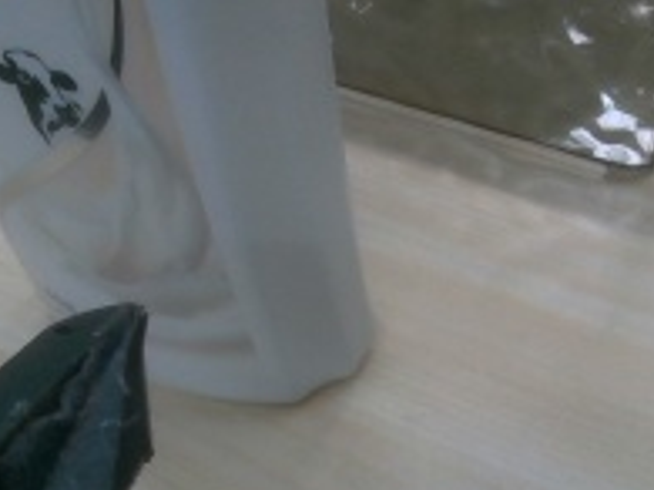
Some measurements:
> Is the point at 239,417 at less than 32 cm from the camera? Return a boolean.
true
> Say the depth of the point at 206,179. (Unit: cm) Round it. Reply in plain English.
The camera sees the point at 206,179 at a depth of 13 cm.
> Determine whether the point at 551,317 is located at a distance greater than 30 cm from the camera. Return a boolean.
false
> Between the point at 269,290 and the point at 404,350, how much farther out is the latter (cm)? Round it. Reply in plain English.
The depth of the point at 404,350 exceeds that of the point at 269,290 by 4 cm.
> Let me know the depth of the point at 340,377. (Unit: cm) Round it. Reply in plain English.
Measured from the camera, the point at 340,377 is 18 cm away.
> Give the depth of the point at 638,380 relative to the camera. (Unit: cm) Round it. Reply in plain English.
The range from the camera to the point at 638,380 is 18 cm.
